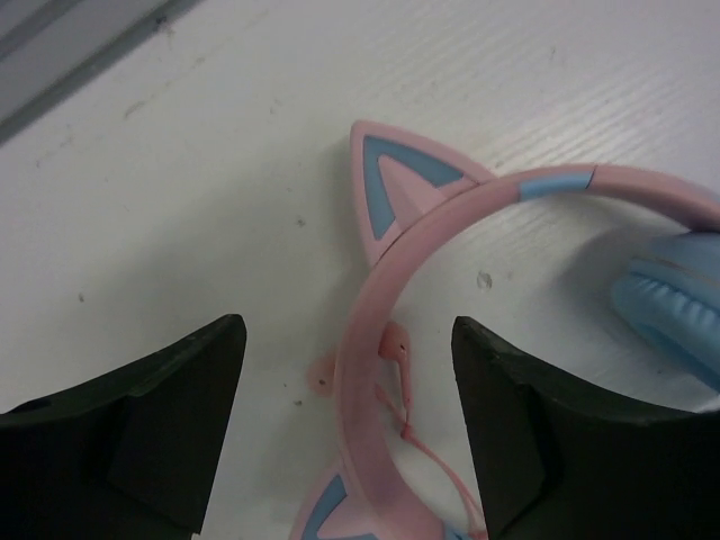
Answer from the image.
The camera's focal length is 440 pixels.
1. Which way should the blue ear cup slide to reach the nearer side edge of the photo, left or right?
Right.
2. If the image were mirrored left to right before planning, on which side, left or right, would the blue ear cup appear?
Left.
